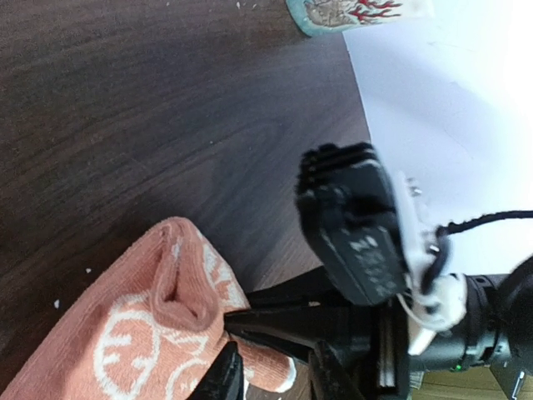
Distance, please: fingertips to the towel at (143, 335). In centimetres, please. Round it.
Roughly 7 centimeters.
